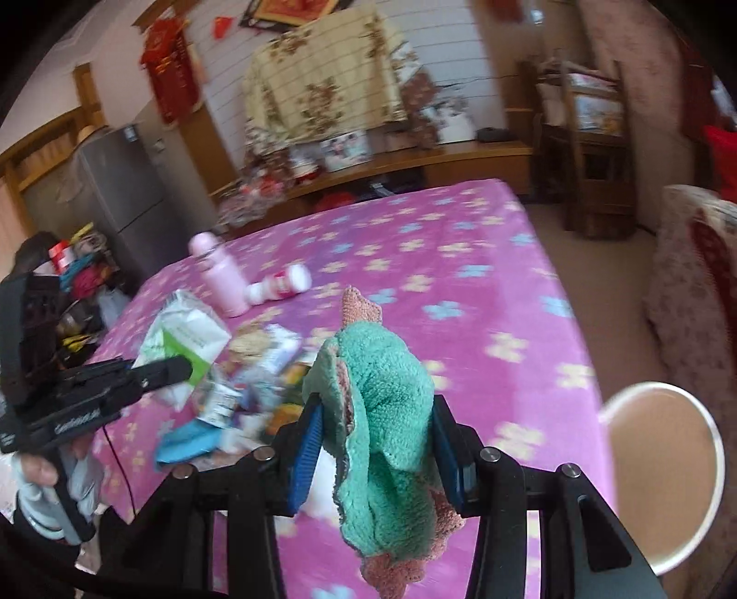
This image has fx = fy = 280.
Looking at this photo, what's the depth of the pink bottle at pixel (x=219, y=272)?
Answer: Around 43.3 cm.
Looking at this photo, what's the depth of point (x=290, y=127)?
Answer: Around 131.4 cm.
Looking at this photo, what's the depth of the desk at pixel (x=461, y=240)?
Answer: Around 45.6 cm.
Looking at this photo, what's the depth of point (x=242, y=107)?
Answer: Around 126.0 cm.
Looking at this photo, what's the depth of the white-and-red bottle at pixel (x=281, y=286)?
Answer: Around 44.7 cm.
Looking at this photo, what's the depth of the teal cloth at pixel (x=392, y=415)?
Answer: Around 10.5 cm.
